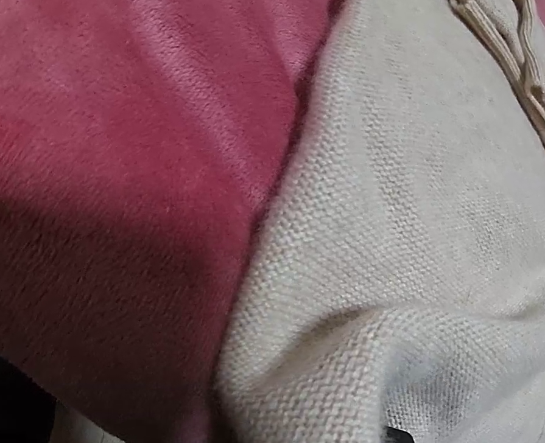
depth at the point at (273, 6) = 4.1 inches.
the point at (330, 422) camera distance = 2.7 inches.
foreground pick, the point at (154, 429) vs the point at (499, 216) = The point at (154, 429).
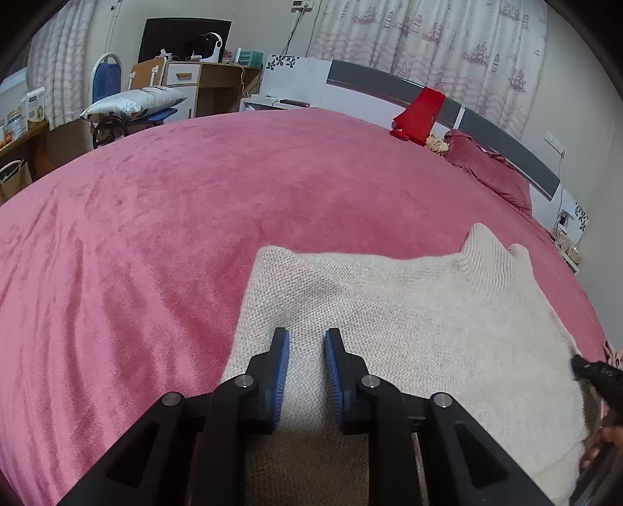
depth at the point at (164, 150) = 12.0 inches.
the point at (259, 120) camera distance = 23.5 inches.
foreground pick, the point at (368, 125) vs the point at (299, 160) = The point at (299, 160).
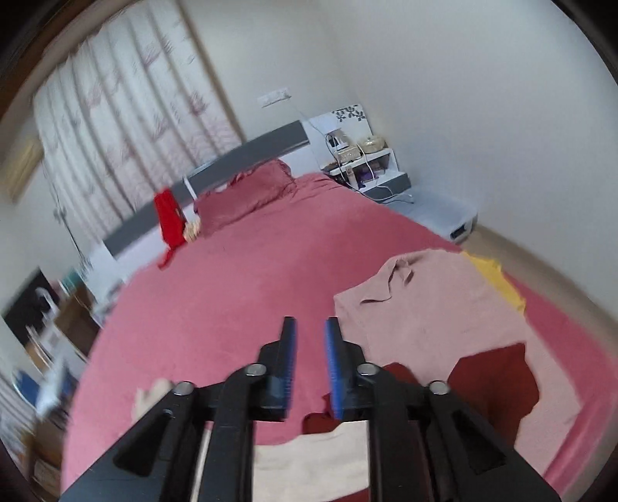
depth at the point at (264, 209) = 57.7 inches.
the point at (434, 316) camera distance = 16.3 inches.
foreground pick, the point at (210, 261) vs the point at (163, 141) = The point at (210, 261).
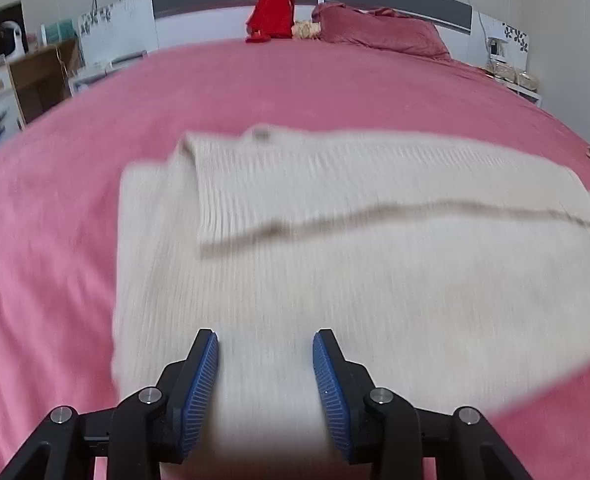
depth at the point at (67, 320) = 5.2 inches.
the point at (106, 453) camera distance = 2.1 inches.
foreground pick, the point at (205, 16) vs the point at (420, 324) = The point at (420, 324).
